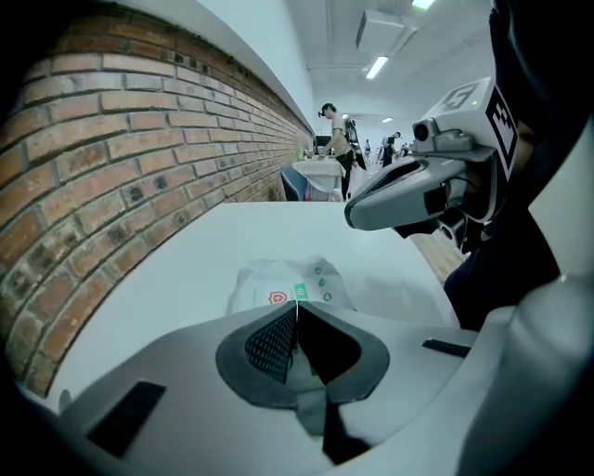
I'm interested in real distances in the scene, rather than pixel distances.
* **d(the point at (369, 293), the point at (205, 282)):** 10.4 in
* **depth of the point at (270, 149):** 39.9 in
* **range to the point at (205, 282):** 8.2 in
